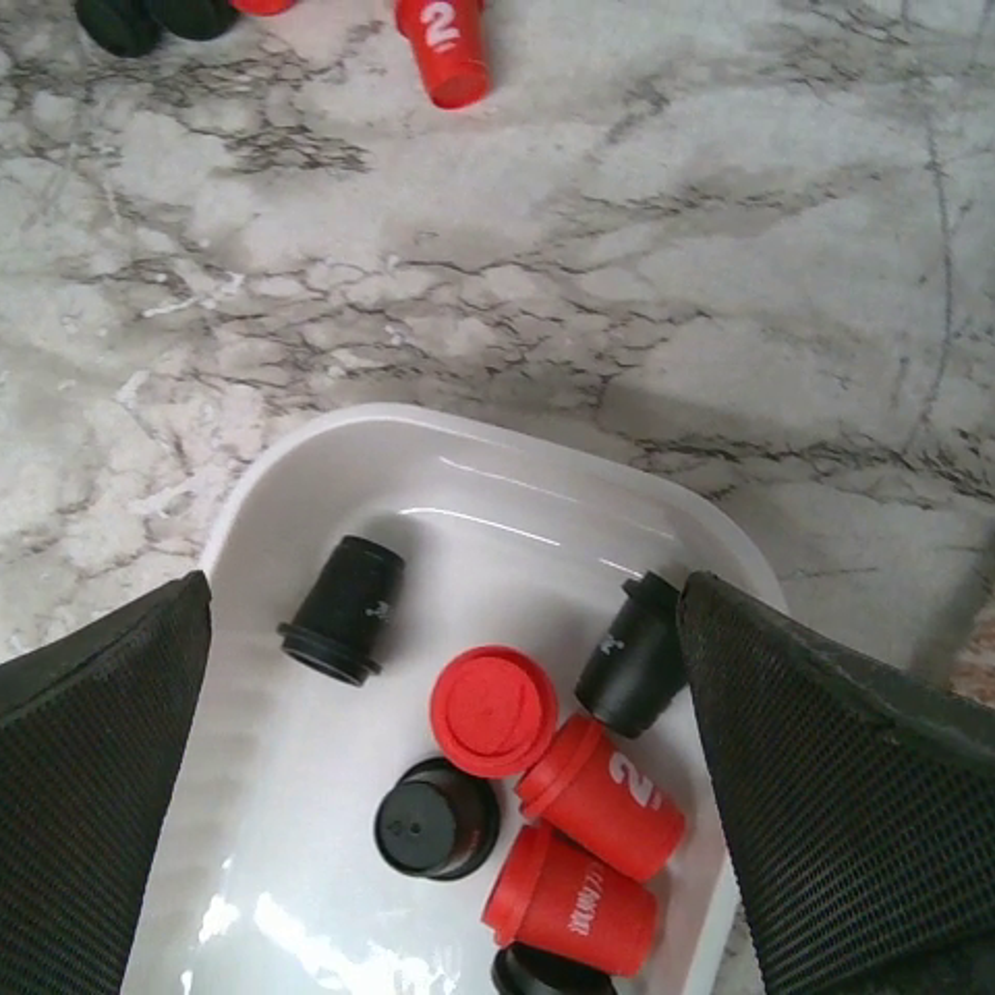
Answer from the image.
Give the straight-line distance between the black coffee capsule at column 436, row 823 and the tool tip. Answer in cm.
Approximately 10.4 cm

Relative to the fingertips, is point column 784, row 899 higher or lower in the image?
Lower

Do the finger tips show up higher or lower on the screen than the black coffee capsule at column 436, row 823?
Higher

